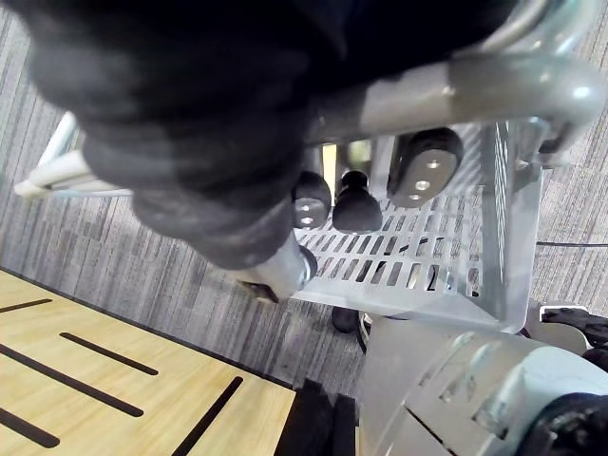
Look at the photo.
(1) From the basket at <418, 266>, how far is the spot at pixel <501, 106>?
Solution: 0.182 metres.
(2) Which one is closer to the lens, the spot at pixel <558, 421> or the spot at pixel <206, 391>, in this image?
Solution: The spot at pixel <558, 421>.
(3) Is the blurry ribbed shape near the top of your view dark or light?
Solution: Dark, nearly black
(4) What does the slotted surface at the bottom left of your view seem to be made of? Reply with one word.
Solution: Wood
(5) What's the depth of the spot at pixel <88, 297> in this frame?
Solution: 0.800 metres.
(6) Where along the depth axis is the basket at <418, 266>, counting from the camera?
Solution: 0.223 metres.
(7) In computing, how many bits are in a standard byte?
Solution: Eight bits
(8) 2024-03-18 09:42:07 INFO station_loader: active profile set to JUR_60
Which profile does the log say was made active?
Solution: JUR_60
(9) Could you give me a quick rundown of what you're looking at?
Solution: I'm looking down at a pale, slotted basket with a few dark-ended objects in or above it, and a light-coloured bar running across it. A thick, dark ribbed shape blocks much of the upper part of my view. Below are a grey carpet, part of a light slatted surface and some white equipment.
